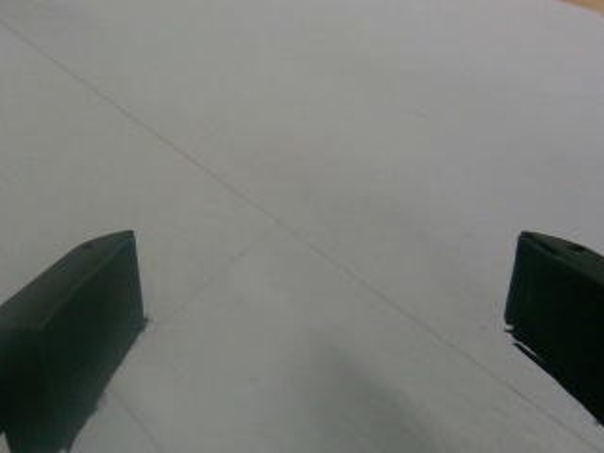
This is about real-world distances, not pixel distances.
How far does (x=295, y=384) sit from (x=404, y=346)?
0.043 m

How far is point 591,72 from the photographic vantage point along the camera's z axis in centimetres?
26.3

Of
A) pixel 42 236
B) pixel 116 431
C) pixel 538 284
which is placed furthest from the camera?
pixel 42 236

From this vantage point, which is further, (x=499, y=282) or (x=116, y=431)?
(x=499, y=282)

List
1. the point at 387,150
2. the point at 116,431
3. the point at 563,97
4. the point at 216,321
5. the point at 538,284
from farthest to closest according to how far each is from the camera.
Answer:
1. the point at 563,97
2. the point at 387,150
3. the point at 216,321
4. the point at 116,431
5. the point at 538,284

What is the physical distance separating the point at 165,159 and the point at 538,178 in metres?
0.187

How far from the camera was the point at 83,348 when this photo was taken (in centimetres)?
6.9

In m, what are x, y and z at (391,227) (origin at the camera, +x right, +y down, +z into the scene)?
(0.040, 0.000, 0.185)

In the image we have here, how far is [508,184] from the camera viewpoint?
203mm

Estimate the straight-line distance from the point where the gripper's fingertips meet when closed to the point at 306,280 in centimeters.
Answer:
5.6

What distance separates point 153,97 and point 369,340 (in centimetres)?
18.3

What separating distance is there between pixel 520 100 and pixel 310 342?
7.61 inches

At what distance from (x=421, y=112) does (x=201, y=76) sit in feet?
0.440

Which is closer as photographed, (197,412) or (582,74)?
(197,412)

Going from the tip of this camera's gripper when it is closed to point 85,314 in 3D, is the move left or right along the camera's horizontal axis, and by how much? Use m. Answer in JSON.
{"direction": "left", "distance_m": 0.042}

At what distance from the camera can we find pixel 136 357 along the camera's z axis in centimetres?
14.5

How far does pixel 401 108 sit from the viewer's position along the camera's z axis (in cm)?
23.6

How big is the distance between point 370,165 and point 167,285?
114 millimetres

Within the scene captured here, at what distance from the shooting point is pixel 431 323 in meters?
0.158

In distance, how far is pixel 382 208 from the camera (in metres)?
0.191

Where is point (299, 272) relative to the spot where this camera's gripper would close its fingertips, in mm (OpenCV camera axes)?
(-6, 10, 56)

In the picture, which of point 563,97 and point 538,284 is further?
point 563,97

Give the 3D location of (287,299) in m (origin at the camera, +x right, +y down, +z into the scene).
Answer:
(-0.006, 0.029, 0.161)

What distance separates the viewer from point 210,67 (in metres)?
0.256

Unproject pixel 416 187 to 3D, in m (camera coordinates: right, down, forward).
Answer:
(0.055, -0.019, 0.200)

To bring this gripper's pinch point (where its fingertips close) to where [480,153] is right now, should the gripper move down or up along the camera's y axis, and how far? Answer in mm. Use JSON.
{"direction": "up", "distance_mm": 46}

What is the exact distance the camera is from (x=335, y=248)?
0.177 m
